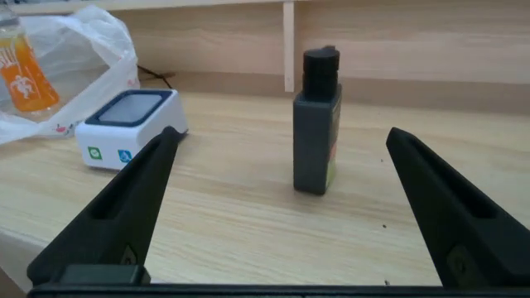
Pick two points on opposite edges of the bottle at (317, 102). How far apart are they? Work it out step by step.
Actual size ≈ 14.1 cm
Opposite edges: (309, 192), (322, 48)
Apparent size = √((322 − 309)² + (192 − 48)²) = 145 px
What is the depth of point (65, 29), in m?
0.521
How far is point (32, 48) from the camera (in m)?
0.530
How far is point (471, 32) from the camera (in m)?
0.450
